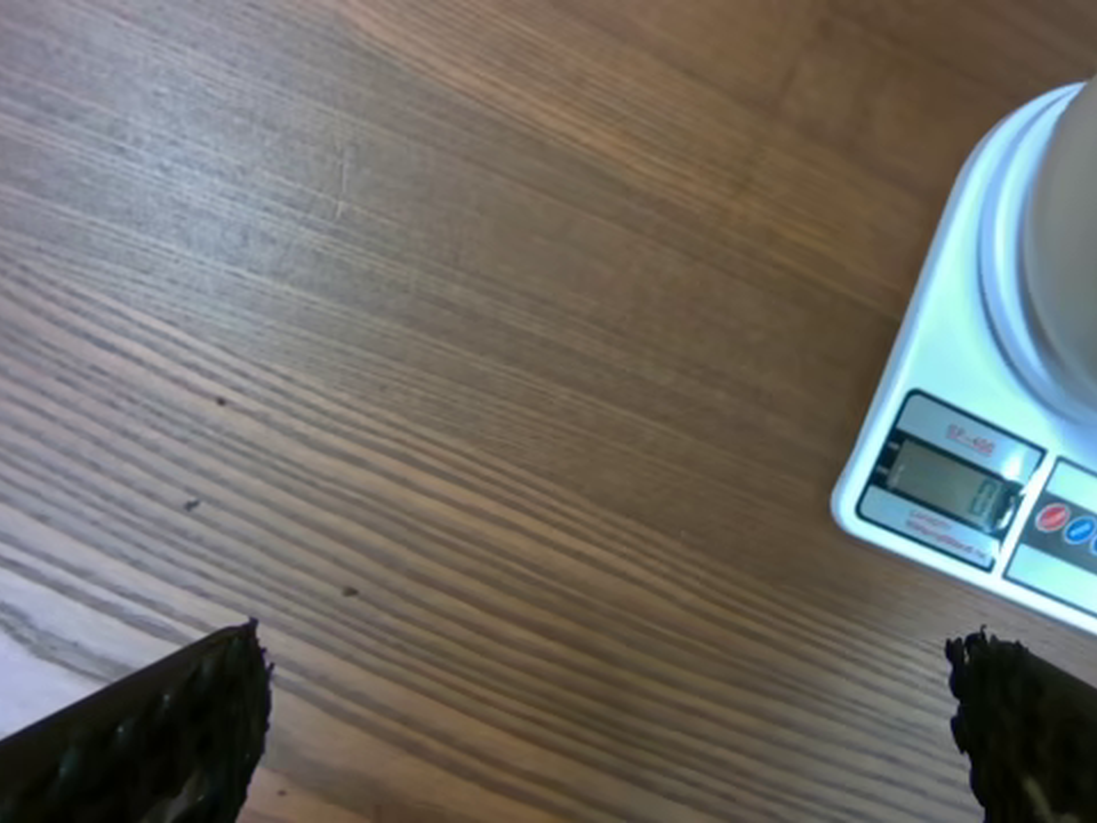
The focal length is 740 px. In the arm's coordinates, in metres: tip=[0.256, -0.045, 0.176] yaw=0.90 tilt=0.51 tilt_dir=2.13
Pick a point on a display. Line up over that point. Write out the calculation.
Display: at (933, 478)
Where the gripper would land: (530, 512)
Gap right in the picture ~ 0.157 m
Gap up in the picture ~ 0.015 m
Picture right, in the arm's axes = (cos(yaw), sin(yaw)) = (cos(0.90), sin(0.90)) = (0.622, 0.783)
Picture up, in the arm's axes = (-sin(yaw), cos(yaw)) = (-0.783, 0.622)
Move = gap right * picture right + gap up * picture up = 0.157 * (0.622, 0.783) + 0.015 * (-0.783, 0.622) = (0.086, 0.132) m
Goal = tip + move = (0.256, -0.045) + (0.086, 0.132) = (0.342, 0.087) m
Distance to move = sqrt(0.086**2 + 0.132**2) = 0.158 m
Lined up before moving (within 0.02 m)? 0.158 >= 0.02, so no
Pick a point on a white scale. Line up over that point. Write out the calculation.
White scale: at (1015, 490)
Where the gripper would land: (530, 512)
Gap right in the picture ~ 0.194 m
Gap up in the picture ~ 0.010 m
Picture right, in the arm's axes = (cos(yaw), sin(yaw)) = (cos(0.90), sin(0.90)) = (0.622, 0.783)
Picture up, in the arm's axes = (-sin(yaw), cos(yaw)) = (-0.783, 0.622)
Move = gap right * picture right + gap up * picture up = 0.194 * (0.622, 0.783) + 0.010 * (-0.783, 0.622) = (0.113, 0.158) m
Goal = tip + move = (0.256, -0.045) + (0.113, 0.158) = (0.369, 0.113) m
Distance to move = sqrt(0.113**2 + 0.158**2) = 0.194 m
Lined up before moving (within 0.02 m)? 0.194 >= 0.02, so no
